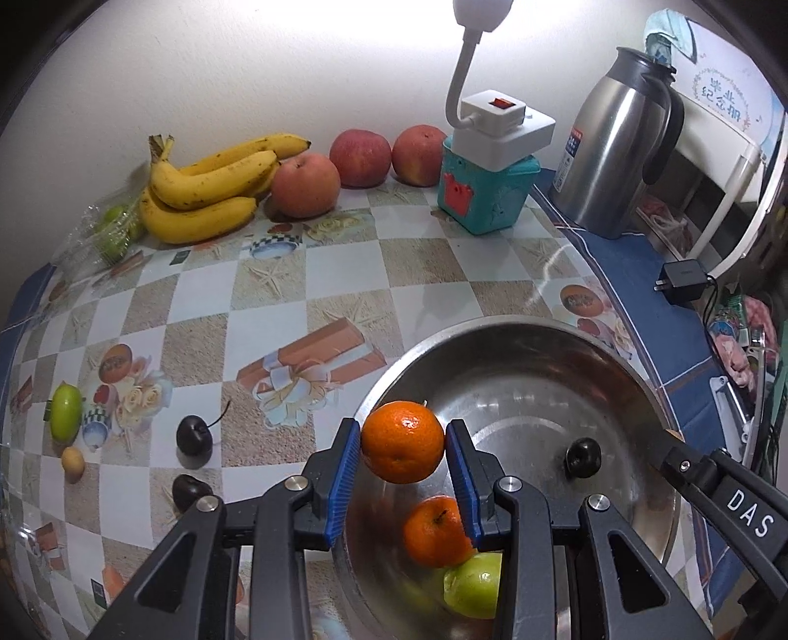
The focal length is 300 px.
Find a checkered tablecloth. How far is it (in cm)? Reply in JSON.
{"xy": [345, 276], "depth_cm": 24.0}
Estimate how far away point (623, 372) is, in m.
0.17
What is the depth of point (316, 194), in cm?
25.4
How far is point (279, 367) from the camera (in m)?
0.20
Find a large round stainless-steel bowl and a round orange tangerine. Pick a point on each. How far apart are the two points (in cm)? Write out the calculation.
Large round stainless-steel bowl: at (493, 330), depth: about 18.6 cm
Round orange tangerine: at (403, 442), depth: about 10.9 cm
Offset in the image plane: about 7.4 cm
Depth offset = 18.6 - 10.9 = 7.7 cm
Straight-line distance = sqrt(offset in the image plane^2 + depth offset^2) = sqrt(7.4^2 + 7.7^2) = 10.7 cm
